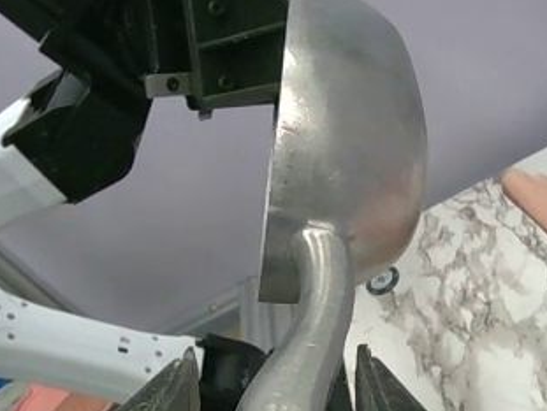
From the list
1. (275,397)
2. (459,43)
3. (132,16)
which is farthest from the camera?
(459,43)

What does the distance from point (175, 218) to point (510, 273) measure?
399 millimetres

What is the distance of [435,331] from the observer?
662 mm

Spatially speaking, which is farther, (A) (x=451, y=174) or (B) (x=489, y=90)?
(A) (x=451, y=174)

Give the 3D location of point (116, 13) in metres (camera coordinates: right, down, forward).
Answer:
(-0.078, -0.095, 0.360)

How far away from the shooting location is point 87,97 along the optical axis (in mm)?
384

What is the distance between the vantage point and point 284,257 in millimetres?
159

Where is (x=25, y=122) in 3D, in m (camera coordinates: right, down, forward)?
(-0.143, -0.047, 0.412)

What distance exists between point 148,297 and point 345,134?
78.4 centimetres

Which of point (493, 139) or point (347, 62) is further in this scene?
point (493, 139)

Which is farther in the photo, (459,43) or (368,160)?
(459,43)

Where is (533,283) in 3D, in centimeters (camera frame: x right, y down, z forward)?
(24.5, 7.4, 63.5)

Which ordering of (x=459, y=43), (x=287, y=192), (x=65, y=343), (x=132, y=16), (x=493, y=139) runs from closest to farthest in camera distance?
1. (x=287, y=192)
2. (x=132, y=16)
3. (x=65, y=343)
4. (x=459, y=43)
5. (x=493, y=139)

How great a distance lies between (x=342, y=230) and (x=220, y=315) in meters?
0.76

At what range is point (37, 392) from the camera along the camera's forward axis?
93.2 centimetres

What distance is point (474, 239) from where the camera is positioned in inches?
28.50

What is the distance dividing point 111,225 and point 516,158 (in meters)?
0.49

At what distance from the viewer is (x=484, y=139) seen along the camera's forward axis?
0.79 metres

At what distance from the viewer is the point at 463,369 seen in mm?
609

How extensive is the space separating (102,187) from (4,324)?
18.4cm

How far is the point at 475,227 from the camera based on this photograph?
736mm

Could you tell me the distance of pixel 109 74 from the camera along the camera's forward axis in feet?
1.25

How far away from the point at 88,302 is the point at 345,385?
395mm
